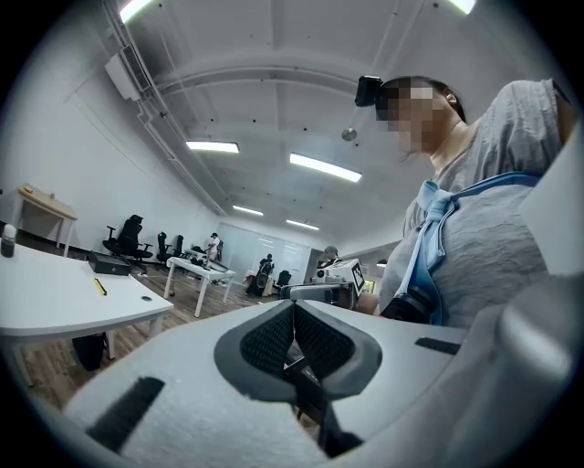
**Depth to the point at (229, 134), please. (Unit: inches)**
~103.3 inches

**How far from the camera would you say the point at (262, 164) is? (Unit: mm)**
~3470 millimeters

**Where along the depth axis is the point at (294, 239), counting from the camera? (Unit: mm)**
~5647 millimeters

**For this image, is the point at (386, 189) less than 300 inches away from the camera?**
yes

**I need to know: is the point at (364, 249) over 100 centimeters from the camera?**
yes

